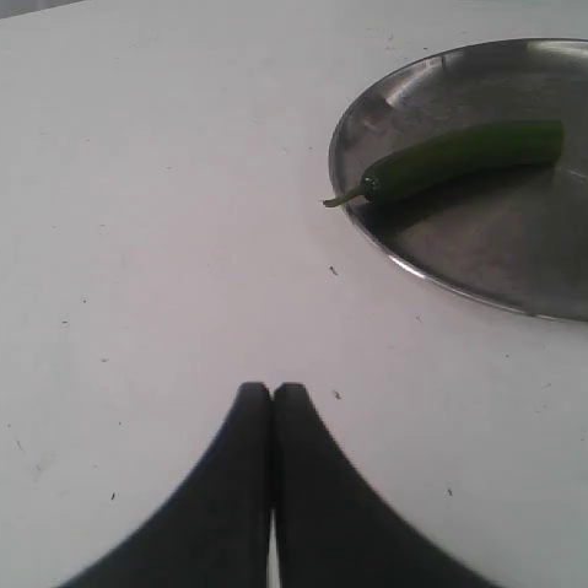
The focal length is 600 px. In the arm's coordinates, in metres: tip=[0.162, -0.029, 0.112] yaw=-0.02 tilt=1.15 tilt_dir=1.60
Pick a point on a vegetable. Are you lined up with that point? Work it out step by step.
Vegetable: at (451, 157)
Going straight down, the gripper lands: below the picture
Gap right in the picture: about 0.094 m
Gap up in the picture: about 0.222 m
Picture right, in the arm's axes = (cos(yaw), sin(yaw)) = (cos(-0.02), sin(-0.02)) = (1.000, -0.020)
Picture up, in the arm's axes = (-sin(yaw), cos(yaw)) = (0.020, 1.000)
Move = gap right * picture right + gap up * picture up = 0.094 * (1.000, -0.020) + 0.222 * (0.020, 1.000) = (0.098, 0.220) m
Goal = tip + move = (0.162, -0.029) + (0.098, 0.220) = (0.260, 0.191) m
Length of the move = sqrt(0.098^2 + 0.220^2) = 0.241 m
Lined up (within 0.02 m)? 0.241 >= 0.02, so no
